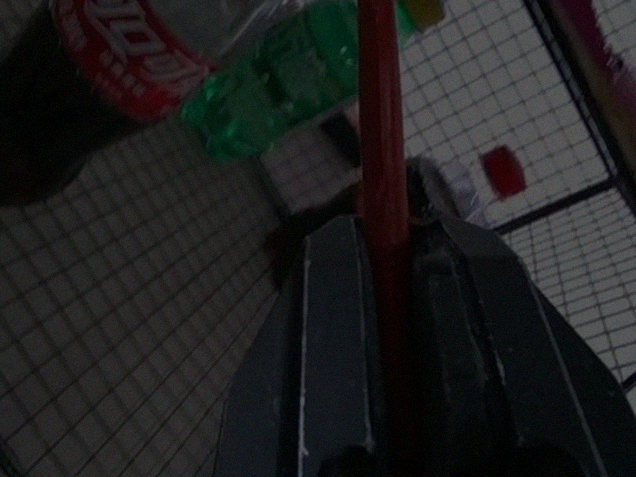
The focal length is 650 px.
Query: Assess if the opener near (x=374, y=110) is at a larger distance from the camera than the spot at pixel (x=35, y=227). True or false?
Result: False
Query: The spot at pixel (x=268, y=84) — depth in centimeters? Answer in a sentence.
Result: The camera is separated from the spot at pixel (x=268, y=84) by 34.4 centimetres.
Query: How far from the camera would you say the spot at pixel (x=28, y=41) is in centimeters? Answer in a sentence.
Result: The spot at pixel (x=28, y=41) is at a depth of 20.9 centimetres.
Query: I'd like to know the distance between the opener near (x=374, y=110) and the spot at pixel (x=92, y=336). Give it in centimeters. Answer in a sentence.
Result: Measured point to point, the opener near (x=374, y=110) and the spot at pixel (x=92, y=336) are 21.0 centimetres apart.
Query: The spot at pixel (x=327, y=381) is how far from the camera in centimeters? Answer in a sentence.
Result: The spot at pixel (x=327, y=381) lies at roughly 6.4 centimetres from the camera.
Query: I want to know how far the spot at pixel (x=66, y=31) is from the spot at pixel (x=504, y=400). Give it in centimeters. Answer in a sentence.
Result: distance from the spot at pixel (x=66, y=31) to the spot at pixel (x=504, y=400) is roughly 18.5 centimetres
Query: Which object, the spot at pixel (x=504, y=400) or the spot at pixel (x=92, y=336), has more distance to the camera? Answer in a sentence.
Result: Measured from the camera, the farther of the spot at pixel (x=504, y=400) and the spot at pixel (x=92, y=336) is the spot at pixel (x=92, y=336).
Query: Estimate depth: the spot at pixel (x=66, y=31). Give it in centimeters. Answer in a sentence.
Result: The estimated depth of the spot at pixel (x=66, y=31) from the camera is 19.9 centimetres.
